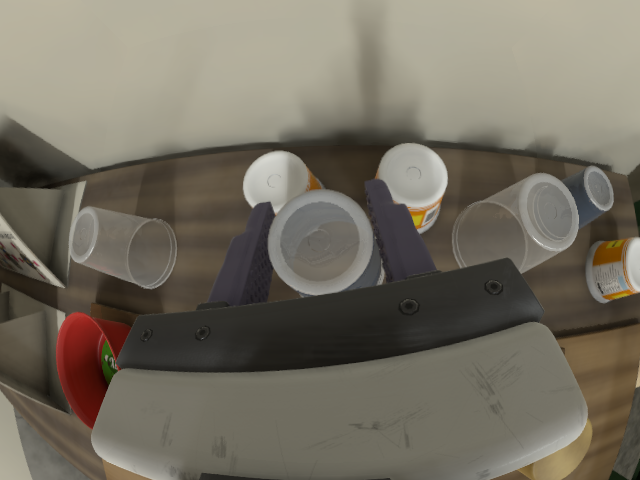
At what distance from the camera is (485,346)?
0.147 ft

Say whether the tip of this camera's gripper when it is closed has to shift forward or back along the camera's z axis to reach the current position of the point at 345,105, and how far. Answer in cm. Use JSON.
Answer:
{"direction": "forward", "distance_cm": 12.5}

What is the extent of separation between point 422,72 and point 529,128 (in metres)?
0.165

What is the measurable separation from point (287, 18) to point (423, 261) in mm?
201

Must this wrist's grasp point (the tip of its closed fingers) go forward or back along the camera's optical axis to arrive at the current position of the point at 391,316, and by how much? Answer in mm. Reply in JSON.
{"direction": "back", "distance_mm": 94}

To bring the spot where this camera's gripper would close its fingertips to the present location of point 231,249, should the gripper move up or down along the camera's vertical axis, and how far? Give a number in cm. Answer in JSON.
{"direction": "down", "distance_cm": 2.2}

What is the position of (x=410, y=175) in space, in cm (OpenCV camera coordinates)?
(7.5, -5.4, 22.4)

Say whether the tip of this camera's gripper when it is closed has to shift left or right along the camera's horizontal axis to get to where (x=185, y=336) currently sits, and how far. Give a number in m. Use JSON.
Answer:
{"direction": "left", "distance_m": 0.035}

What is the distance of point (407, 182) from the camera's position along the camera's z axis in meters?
0.223

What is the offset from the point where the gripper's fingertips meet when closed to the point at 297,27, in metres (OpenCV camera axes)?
(-0.018, -0.147, 0.026)

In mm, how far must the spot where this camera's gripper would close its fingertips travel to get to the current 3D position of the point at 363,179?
161

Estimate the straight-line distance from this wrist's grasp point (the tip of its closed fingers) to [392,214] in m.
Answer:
0.051

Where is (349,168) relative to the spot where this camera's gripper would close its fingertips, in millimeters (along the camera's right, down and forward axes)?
(32, -61, 152)

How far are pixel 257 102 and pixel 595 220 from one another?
0.439m

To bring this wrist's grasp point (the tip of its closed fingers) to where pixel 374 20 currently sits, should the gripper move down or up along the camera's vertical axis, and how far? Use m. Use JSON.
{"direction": "up", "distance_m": 0.146}

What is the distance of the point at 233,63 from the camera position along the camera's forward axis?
21.6cm

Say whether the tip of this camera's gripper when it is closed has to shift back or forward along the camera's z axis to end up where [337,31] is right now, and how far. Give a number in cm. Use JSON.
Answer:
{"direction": "forward", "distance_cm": 2.8}

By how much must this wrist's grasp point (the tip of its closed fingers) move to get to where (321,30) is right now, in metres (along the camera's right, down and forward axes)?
(0.001, -0.146, 0.028)

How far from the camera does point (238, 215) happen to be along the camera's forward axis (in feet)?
1.028

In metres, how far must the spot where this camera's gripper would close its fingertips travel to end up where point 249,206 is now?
0.182
